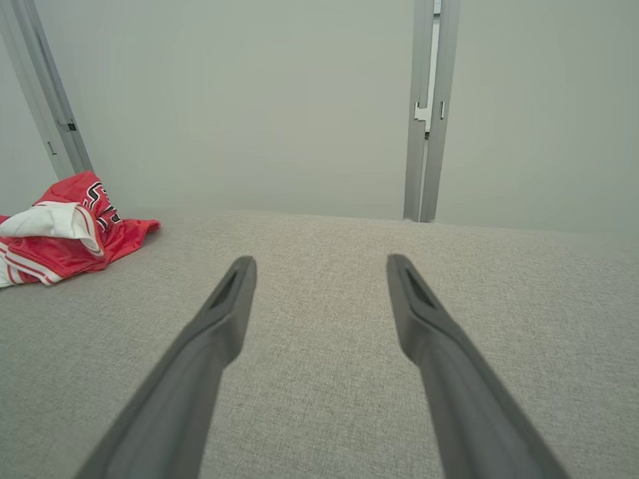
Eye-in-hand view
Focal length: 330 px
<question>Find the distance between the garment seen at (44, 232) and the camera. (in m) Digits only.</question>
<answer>0.385</answer>
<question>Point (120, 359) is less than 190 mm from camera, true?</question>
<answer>no</answer>
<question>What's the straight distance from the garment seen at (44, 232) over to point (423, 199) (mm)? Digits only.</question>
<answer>702</answer>
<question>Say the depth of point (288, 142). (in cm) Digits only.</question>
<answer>79.2</answer>
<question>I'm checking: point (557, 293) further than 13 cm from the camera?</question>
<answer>yes</answer>
